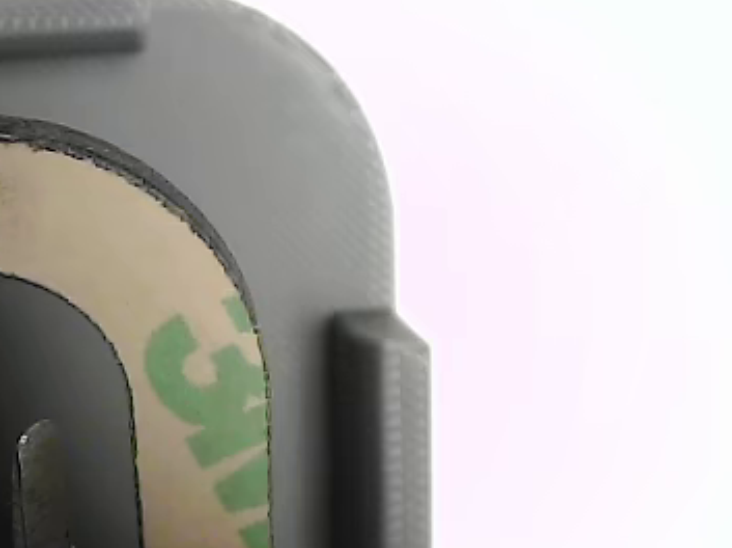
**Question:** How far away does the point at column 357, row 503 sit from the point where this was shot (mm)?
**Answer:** About 181 millimetres from the camera.

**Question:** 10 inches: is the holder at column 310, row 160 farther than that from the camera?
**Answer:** No

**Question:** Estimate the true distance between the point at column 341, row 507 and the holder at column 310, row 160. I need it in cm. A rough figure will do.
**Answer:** It comes to 5 centimetres.

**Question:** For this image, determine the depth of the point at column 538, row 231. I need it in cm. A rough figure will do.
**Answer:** It's roughly 25 centimetres from the lens.

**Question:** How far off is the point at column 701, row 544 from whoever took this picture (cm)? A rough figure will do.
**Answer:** I'd say 27 centimetres.

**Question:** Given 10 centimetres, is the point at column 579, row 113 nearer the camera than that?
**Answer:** No

